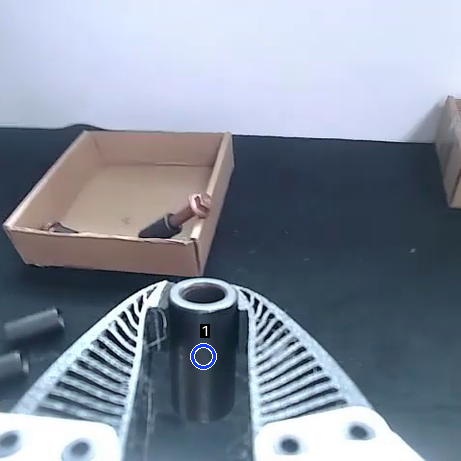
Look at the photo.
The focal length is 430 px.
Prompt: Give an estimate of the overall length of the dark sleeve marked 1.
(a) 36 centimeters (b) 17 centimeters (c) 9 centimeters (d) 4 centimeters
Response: d

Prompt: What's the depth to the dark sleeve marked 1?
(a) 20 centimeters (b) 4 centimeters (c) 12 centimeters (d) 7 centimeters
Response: c

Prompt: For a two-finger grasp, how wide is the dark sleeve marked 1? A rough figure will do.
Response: 2 centimeters

